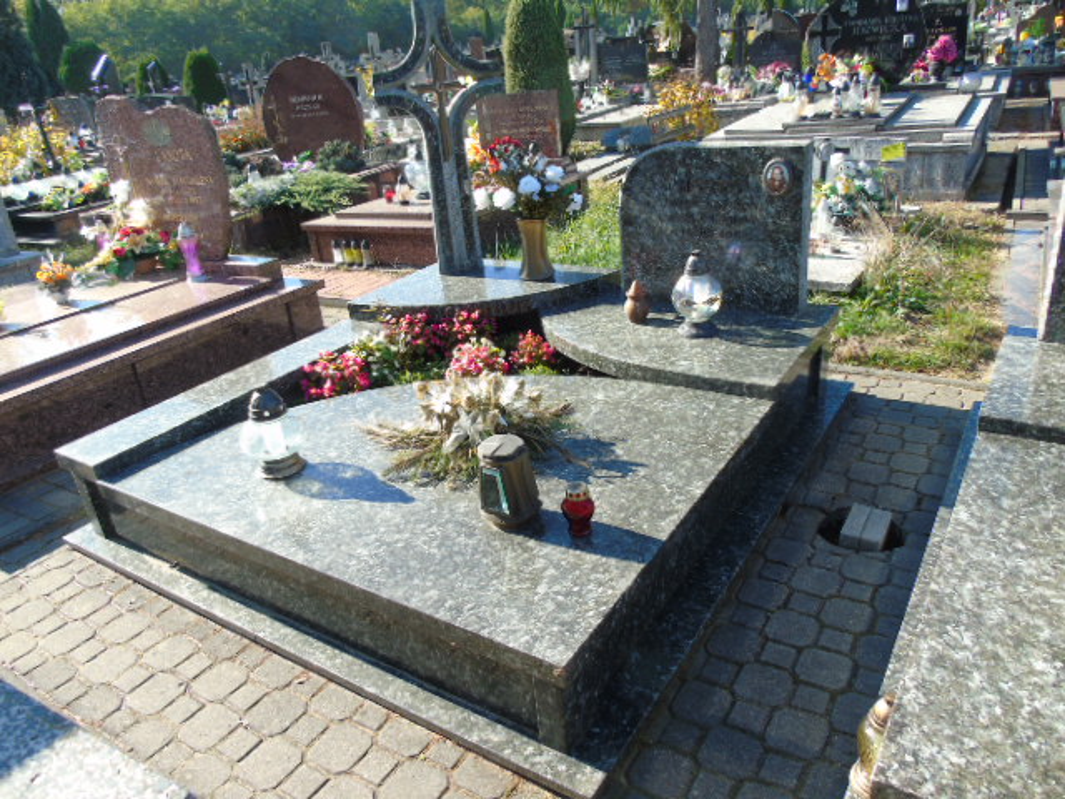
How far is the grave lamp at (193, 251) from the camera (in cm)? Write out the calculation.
Opposite edges: (184, 221), (196, 281)
Actual size ~ 34.5 cm
Size in pixels = sqrt((196 - 184)**2 + (281 - 221)**2) = 61 px
Focal length ~ 770 px
Distance from the camera = focal length * actual size / size in pixels = 770 * 34.5 / 61 = 435.5 cm
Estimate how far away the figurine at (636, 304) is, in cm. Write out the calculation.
Opposite edges: (636, 279), (636, 324)
Actual size ~ 18.9 cm
Size in pixels = 324 - 279 = 45 px
Distance from the camera = focal length * actual size / size in pixels = 770 * 18.9 / 45 = 323.4 cm
